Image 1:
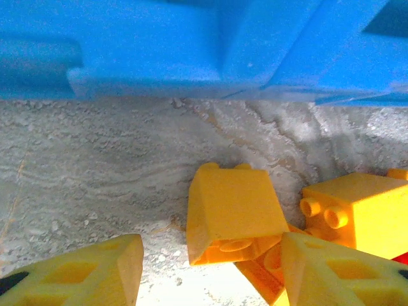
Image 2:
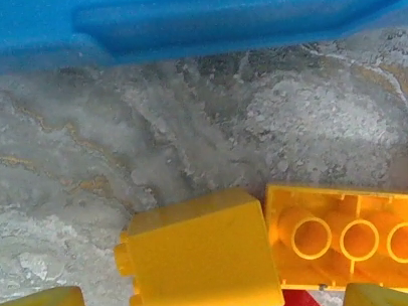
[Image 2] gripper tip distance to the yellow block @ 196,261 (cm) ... 1.7
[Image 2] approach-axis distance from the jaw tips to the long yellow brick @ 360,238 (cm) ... 3.5
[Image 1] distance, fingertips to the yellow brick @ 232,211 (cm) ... 1.6
